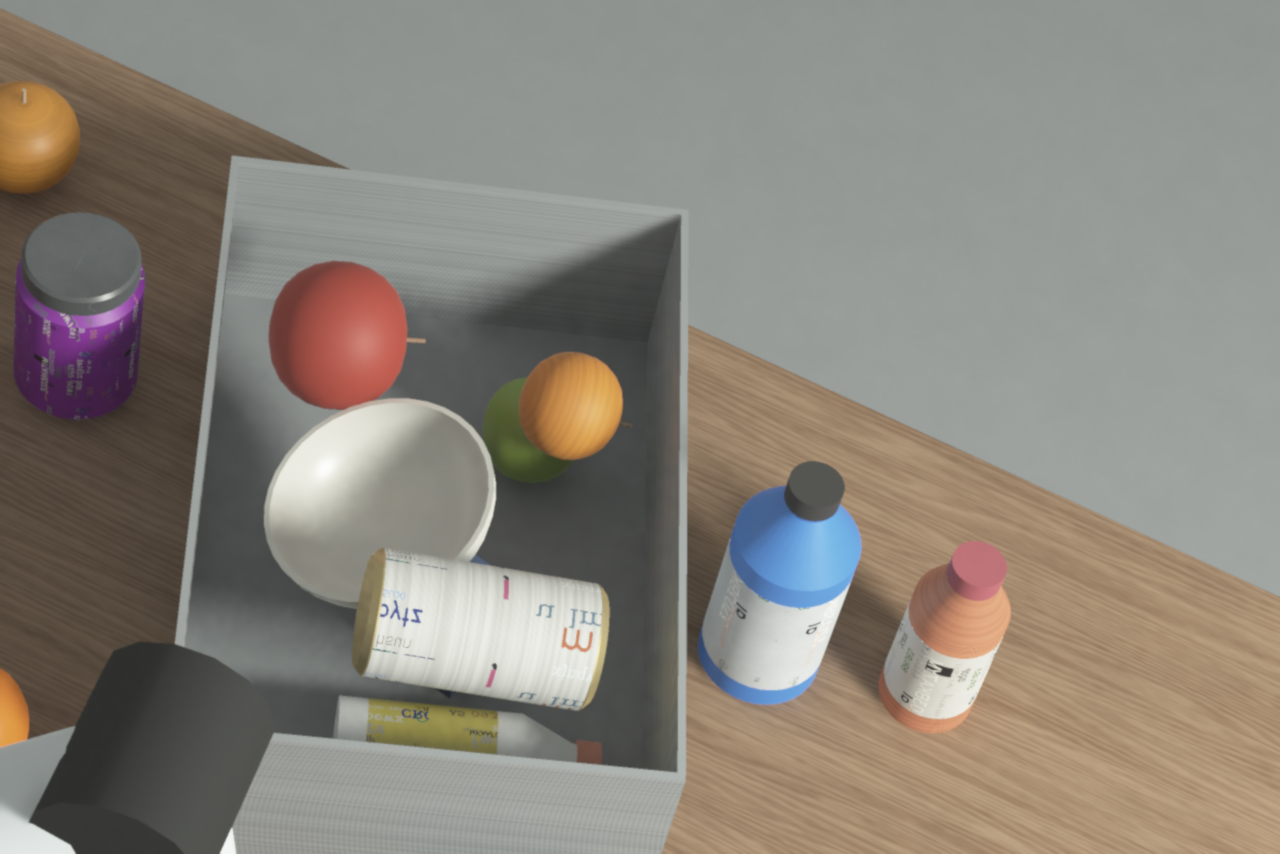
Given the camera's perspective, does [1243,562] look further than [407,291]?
Yes

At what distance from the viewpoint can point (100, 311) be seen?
6.013ft

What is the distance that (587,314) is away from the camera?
1.99 m

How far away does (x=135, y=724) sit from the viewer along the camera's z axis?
1268mm

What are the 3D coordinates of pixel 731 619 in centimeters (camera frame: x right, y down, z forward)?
(5.0, 10.4, 182.3)

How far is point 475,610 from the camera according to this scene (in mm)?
1693

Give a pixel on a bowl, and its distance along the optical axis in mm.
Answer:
(378, 494), 1831 mm

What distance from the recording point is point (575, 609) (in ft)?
5.60

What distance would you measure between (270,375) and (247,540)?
11.8 cm

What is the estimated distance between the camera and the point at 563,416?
1.83 meters

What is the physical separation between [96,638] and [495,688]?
0.25m

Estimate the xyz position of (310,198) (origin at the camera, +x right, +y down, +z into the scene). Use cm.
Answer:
(-18.7, -13.0, 190.8)

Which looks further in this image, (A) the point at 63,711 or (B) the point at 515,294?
(B) the point at 515,294

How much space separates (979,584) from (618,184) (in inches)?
59.38

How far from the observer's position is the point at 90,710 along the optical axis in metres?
1.29

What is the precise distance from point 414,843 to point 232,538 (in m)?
0.23

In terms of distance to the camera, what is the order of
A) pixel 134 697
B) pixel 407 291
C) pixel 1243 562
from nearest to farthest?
pixel 134 697 → pixel 407 291 → pixel 1243 562

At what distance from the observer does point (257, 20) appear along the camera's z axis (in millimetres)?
3296
